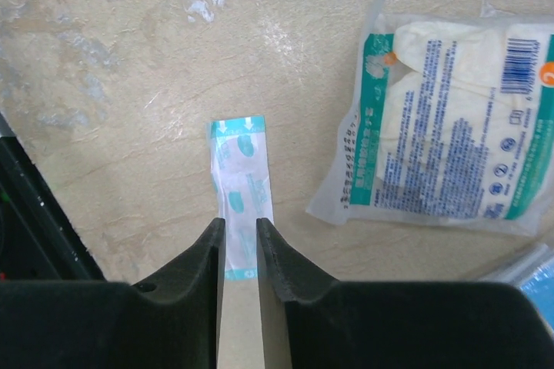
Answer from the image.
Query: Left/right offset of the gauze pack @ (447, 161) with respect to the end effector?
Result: right 9.3cm
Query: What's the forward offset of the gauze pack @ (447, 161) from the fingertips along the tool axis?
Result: ~2.2cm
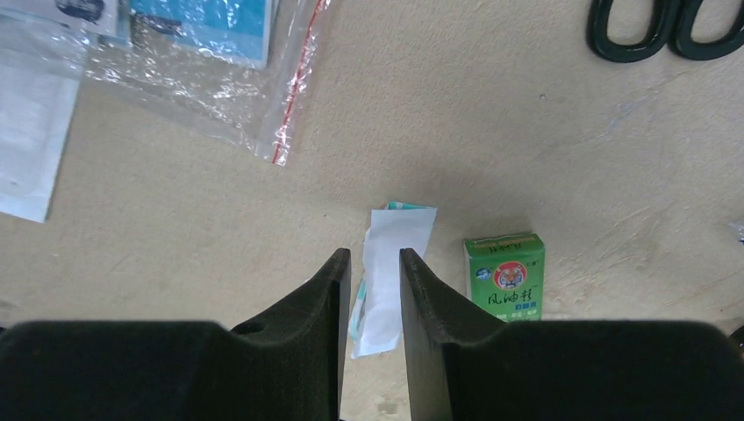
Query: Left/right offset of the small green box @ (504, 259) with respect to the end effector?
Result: right 5.8cm
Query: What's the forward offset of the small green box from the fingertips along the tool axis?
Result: ~1.0cm
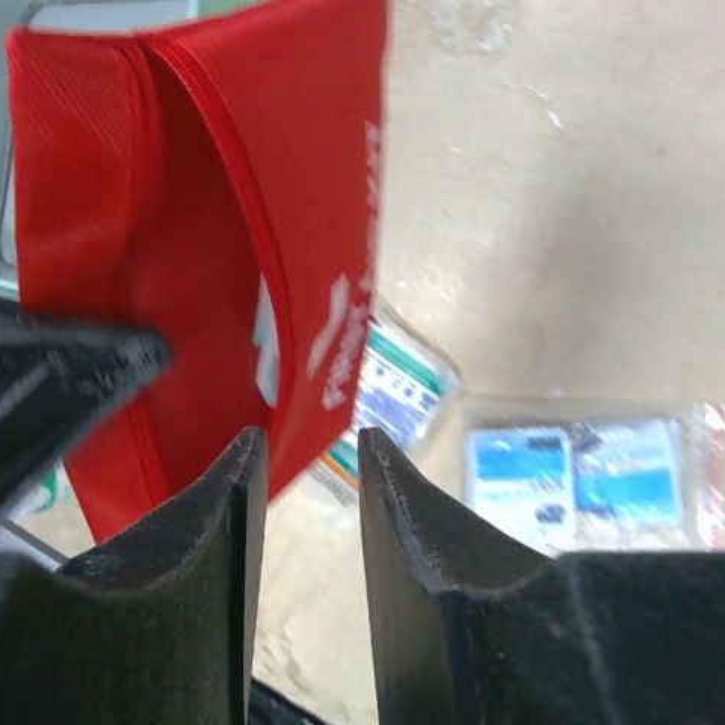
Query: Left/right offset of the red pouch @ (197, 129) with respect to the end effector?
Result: left 2.7cm
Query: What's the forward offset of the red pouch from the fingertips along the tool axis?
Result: ~5.9cm
